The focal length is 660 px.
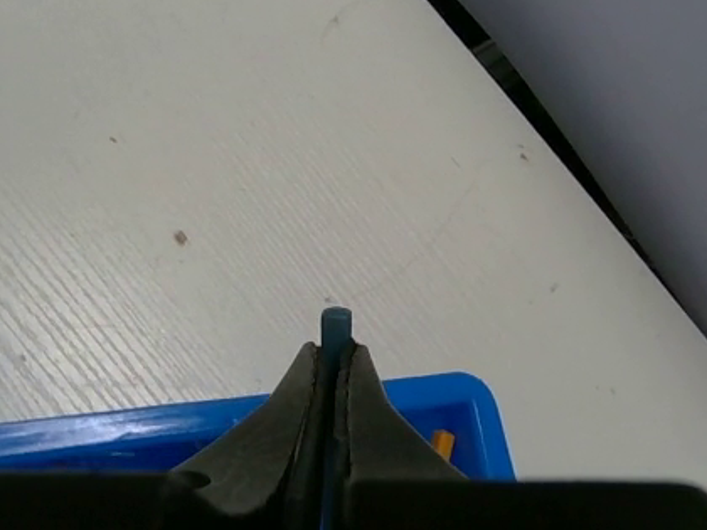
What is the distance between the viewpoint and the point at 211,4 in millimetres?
352

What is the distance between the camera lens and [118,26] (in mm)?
327

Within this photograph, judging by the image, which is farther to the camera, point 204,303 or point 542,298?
point 542,298

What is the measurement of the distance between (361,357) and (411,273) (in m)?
0.203

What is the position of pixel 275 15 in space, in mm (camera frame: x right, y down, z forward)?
(-43, -136, 364)

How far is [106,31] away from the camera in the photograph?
0.323 m

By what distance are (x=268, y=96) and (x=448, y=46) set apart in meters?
0.125

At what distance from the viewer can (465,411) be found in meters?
0.227

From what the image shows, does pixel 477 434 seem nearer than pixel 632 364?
Yes

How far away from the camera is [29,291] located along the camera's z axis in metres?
0.268

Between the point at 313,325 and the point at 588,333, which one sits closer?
the point at 313,325

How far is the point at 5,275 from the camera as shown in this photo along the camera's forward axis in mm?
267

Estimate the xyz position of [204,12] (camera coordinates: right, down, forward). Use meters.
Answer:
(-0.078, -0.131, 0.348)

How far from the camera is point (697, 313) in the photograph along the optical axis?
406 millimetres

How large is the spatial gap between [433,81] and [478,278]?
0.122 m

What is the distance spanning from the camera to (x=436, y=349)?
0.324m

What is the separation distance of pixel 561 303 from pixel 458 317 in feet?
0.219

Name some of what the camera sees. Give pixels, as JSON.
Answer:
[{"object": "thin blue-grey stick", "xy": [334, 318]}]
